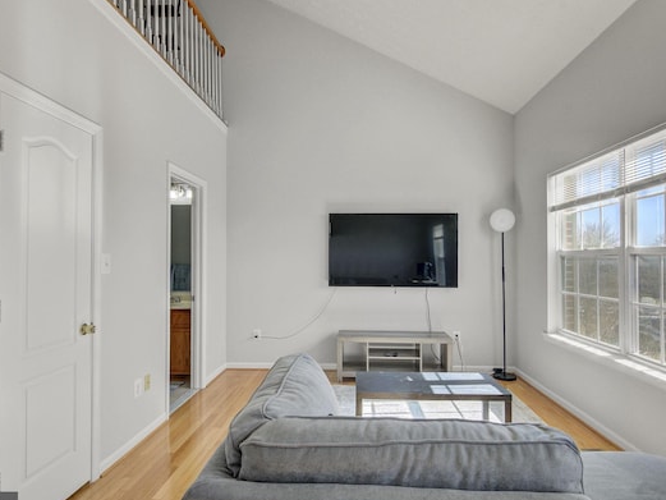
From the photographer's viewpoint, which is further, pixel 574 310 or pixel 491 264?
pixel 491 264

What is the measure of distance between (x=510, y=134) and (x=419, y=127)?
1.03 meters

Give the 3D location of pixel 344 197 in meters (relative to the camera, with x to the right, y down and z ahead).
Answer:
(0.13, -0.60, 4.54)

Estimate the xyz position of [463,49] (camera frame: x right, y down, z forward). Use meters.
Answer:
(1.23, -1.88, 3.70)

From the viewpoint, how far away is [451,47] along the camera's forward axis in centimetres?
376

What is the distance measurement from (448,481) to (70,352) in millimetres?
2087

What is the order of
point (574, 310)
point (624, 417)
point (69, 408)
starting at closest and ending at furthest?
point (69, 408), point (624, 417), point (574, 310)

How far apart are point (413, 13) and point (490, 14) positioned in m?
0.72

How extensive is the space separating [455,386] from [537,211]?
2221mm

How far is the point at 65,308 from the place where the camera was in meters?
2.13

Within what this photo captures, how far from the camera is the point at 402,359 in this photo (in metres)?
4.33

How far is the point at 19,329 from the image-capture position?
1831 millimetres

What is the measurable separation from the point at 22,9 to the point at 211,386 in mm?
3285

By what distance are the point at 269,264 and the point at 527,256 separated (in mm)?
2814

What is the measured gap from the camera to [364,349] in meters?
4.47

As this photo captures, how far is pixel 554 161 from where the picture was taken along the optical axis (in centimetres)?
354

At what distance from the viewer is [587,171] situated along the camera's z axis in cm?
319

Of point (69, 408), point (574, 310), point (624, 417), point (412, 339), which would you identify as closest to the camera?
point (69, 408)

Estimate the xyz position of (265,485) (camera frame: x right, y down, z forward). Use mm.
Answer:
(-154, 537, 910)

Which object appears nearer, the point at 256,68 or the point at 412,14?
the point at 412,14

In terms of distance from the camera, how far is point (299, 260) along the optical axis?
15.0 feet

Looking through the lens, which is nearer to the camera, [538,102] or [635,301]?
[635,301]

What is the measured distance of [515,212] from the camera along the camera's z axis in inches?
173
